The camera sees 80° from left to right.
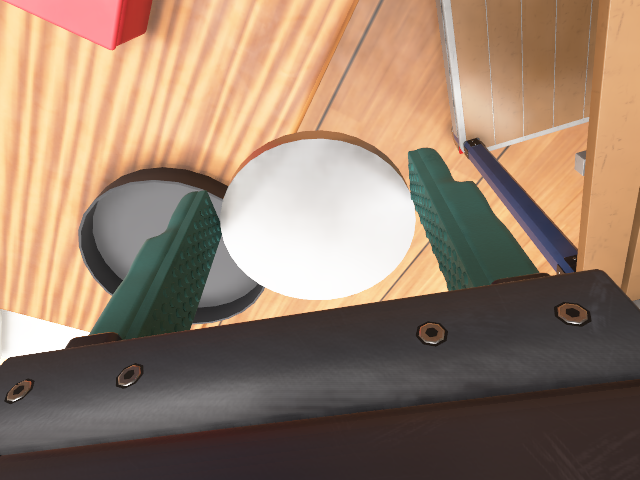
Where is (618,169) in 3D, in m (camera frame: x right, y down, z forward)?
(0.402, -0.095, 0.514)

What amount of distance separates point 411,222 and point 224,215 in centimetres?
7.6

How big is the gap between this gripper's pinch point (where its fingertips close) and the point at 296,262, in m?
0.034

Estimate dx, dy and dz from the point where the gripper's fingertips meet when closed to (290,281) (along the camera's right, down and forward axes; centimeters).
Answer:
(-0.9, 3.8, 2.3)

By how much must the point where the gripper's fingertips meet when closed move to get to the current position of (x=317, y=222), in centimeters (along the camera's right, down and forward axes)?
(0.3, 1.2, 0.4)

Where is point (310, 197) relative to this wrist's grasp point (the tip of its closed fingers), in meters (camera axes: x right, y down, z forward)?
(0.000, 0.002, -0.003)

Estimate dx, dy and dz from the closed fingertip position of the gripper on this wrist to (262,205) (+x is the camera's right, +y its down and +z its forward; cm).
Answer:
(-1.9, 0.5, -0.1)

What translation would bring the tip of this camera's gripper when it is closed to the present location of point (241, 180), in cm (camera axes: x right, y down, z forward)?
(-2.5, -0.4, -0.8)

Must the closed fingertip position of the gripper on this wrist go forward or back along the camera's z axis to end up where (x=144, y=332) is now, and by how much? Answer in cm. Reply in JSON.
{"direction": "back", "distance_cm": 5.8}

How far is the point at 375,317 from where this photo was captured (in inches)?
2.52

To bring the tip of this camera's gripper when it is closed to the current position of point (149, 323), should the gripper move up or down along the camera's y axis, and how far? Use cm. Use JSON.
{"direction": "down", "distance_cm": 4.0}

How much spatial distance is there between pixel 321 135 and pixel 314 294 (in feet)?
0.251

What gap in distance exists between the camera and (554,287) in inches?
2.42

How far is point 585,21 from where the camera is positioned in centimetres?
100.7

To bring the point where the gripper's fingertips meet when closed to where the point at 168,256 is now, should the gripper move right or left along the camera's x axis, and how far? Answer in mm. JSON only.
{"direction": "left", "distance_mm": 42}

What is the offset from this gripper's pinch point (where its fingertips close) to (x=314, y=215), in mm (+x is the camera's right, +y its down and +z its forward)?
(2, 9, 2)

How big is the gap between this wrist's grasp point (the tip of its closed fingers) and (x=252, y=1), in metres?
0.398

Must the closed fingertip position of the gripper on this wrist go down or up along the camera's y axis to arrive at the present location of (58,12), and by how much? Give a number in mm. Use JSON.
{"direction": "up", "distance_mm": 198}

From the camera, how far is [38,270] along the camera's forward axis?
2.246ft

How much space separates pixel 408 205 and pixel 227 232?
0.244ft
